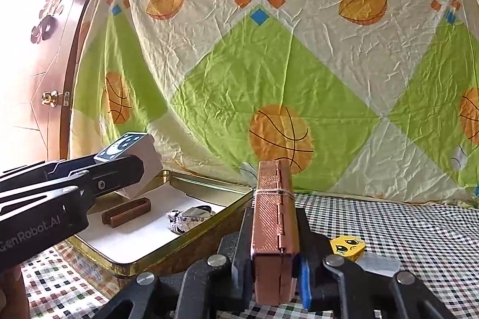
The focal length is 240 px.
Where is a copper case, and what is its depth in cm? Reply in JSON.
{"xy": [275, 242], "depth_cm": 8.3}
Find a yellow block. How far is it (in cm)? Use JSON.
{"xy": [349, 247], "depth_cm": 24.6}
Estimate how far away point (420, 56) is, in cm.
47.6
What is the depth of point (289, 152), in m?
0.54
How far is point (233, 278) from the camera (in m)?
0.07
